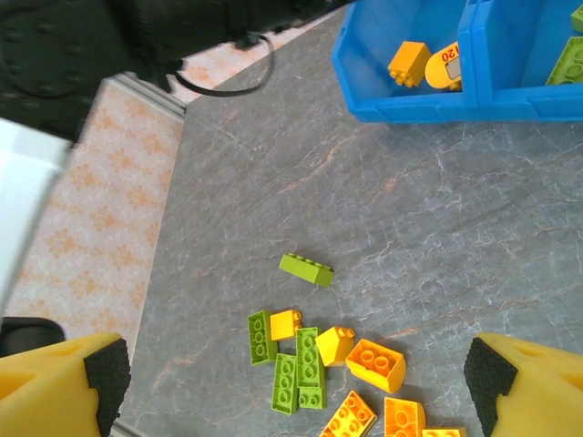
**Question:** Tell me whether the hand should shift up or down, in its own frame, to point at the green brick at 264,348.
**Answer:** down

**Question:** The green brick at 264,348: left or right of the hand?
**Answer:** left

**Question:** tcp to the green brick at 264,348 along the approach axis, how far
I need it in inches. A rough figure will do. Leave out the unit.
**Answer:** 10

